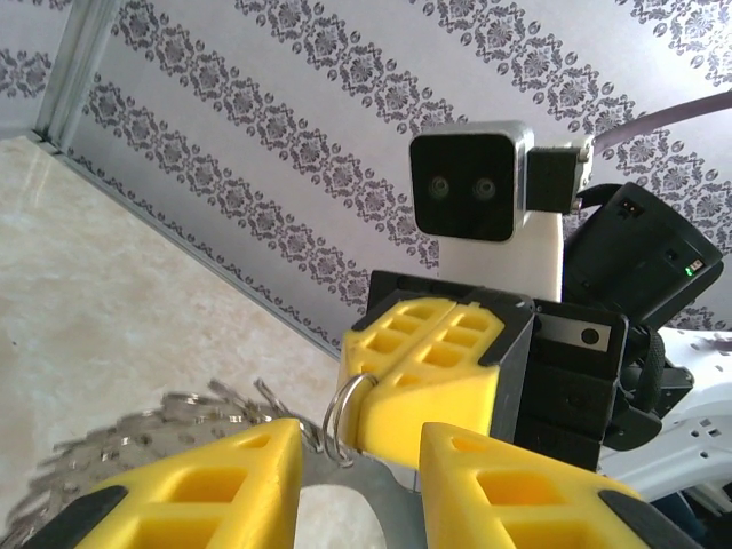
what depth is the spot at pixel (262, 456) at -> 7.4 cm
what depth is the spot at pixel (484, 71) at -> 57.5 cm
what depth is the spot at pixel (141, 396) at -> 43.8 cm
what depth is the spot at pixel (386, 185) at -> 65.6 cm
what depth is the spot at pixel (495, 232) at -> 17.0 cm
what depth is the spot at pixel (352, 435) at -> 11.4 cm
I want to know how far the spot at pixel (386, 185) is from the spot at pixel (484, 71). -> 19.7 cm
